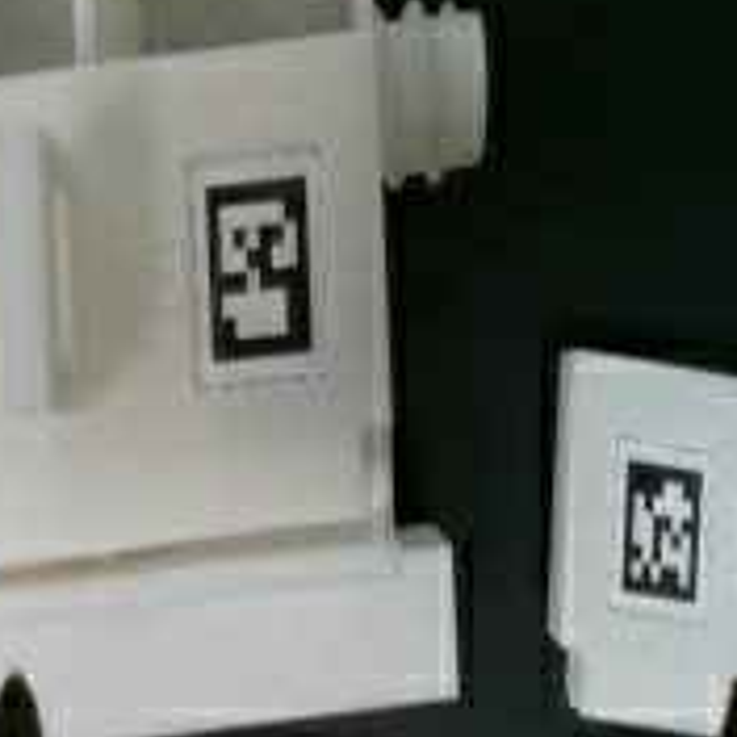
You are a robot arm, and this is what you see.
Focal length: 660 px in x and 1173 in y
<question>Give the depth of point column 328, row 345 relative to the camera.
[a] 217 mm
[b] 128 mm</question>
<answer>[b] 128 mm</answer>
<question>whats closer to the camera point column 609, row 261 or point column 286, row 123
[a] point column 286, row 123
[b] point column 609, row 261</question>
<answer>[a] point column 286, row 123</answer>
<question>Compute the depth of point column 475, row 730 in camera coordinates.
[a] 186 mm
[b] 406 mm</question>
<answer>[a] 186 mm</answer>
<question>what is distance of point column 161, row 110 to the camera
[a] 22 mm
[b] 39 mm
[c] 128 mm
[d] 71 mm</question>
<answer>[c] 128 mm</answer>
<question>Do you think point column 349, row 194 or point column 492, row 69 is closer to the camera?
[a] point column 349, row 194
[b] point column 492, row 69</question>
<answer>[a] point column 349, row 194</answer>
<question>Length of the straight line joining point column 161, row 110 and point column 328, row 345?
[a] 10 mm
[b] 83 mm
[c] 21 mm
[d] 41 mm</question>
<answer>[d] 41 mm</answer>
